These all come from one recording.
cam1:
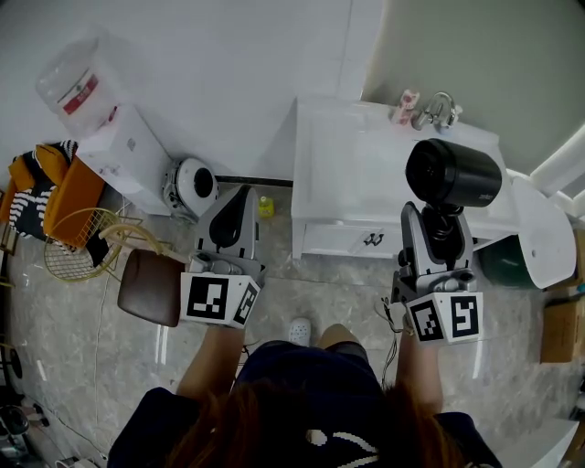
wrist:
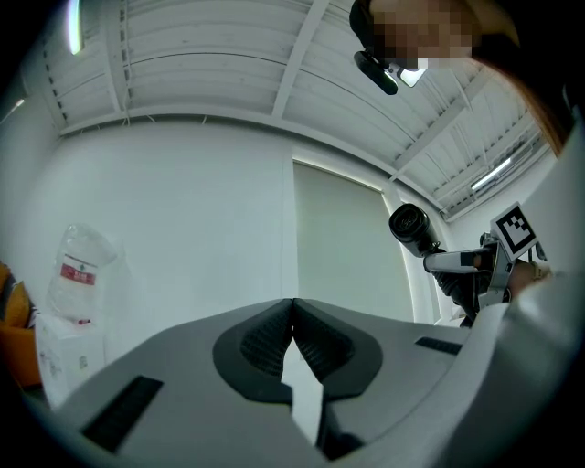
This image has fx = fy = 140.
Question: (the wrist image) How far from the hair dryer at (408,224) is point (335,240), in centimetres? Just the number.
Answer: 109.8

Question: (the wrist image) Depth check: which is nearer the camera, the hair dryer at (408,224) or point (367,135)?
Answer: hair dryer at (408,224)

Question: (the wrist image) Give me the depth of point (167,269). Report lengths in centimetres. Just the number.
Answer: 60.2

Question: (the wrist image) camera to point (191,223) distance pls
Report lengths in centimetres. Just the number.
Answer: 75.1

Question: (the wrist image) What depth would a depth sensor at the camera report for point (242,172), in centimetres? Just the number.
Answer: 105.1

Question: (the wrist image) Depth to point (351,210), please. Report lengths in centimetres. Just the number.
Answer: 155.3

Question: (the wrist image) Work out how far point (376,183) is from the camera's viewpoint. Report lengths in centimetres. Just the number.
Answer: 191.2

